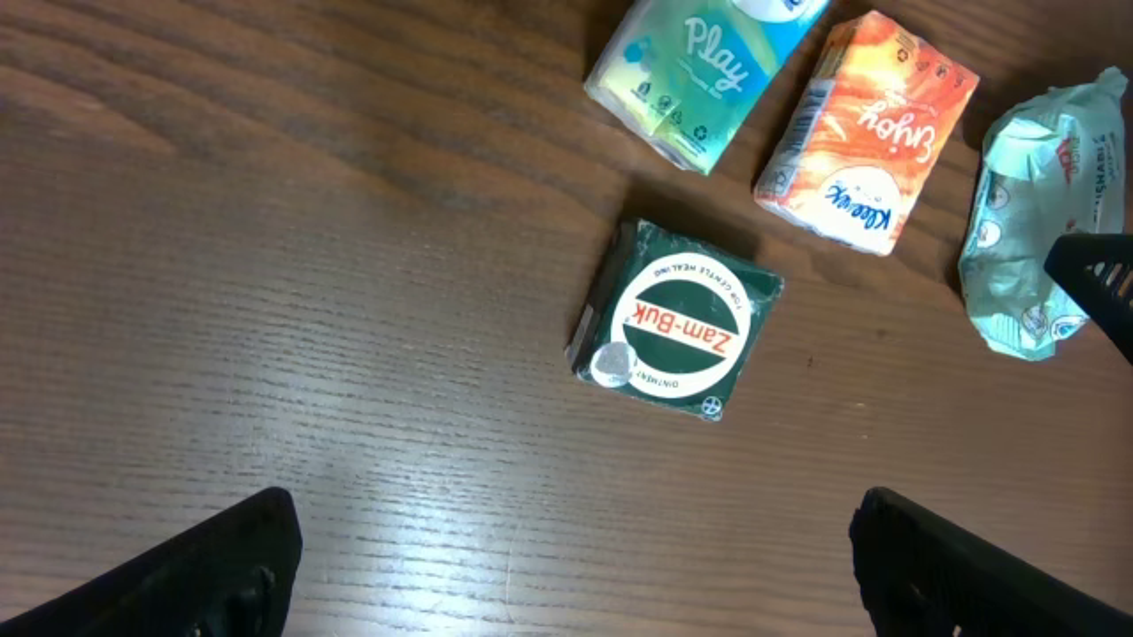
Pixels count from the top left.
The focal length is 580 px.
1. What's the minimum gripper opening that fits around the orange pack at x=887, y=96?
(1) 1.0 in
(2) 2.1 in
2
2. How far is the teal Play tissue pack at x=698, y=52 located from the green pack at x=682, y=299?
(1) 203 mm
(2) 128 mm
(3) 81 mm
3
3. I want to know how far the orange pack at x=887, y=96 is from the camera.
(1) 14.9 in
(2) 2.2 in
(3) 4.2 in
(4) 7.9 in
4
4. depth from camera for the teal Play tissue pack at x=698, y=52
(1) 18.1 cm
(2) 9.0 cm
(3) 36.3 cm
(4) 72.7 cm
1
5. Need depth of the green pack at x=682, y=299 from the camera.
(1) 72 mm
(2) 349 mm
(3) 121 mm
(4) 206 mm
4
